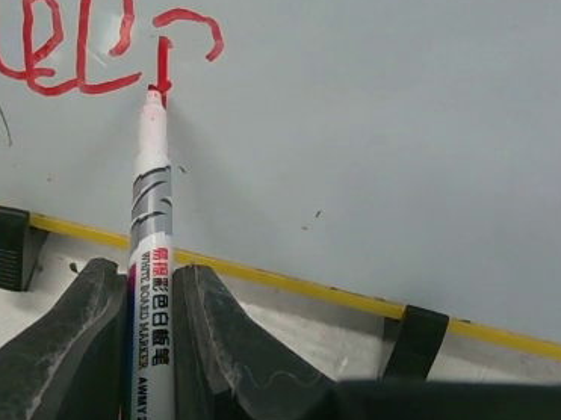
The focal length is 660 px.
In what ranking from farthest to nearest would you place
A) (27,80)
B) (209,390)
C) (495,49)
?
(27,80) > (495,49) > (209,390)

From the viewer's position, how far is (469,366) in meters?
0.25

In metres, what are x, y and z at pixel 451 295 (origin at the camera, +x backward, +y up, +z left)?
(-0.217, -0.026, -0.052)

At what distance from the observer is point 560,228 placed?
200mm

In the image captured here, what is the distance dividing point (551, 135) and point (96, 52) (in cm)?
12.9

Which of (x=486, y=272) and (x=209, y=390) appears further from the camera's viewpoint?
(x=486, y=272)

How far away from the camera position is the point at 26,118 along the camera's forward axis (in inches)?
8.22

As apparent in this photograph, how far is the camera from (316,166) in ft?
0.66

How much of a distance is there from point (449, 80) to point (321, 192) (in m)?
0.05

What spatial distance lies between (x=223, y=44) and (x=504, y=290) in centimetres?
11.3

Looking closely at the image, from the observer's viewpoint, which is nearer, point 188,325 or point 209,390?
point 209,390

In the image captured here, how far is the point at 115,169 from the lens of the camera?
0.703 feet

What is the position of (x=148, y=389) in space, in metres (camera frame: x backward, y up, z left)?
(-0.112, -0.031, 0.023)

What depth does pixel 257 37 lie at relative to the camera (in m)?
0.18

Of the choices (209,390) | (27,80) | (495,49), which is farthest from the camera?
(27,80)

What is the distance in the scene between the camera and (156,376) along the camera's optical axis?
114 millimetres

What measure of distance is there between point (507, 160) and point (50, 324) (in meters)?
0.14

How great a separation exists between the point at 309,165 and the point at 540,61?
0.07 meters

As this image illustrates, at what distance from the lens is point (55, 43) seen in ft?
0.63

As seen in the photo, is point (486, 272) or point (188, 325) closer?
point (188, 325)

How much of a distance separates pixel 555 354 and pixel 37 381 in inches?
7.35

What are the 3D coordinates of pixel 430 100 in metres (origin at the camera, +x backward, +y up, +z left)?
(-0.187, 0.030, -0.039)

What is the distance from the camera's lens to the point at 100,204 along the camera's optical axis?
222 mm
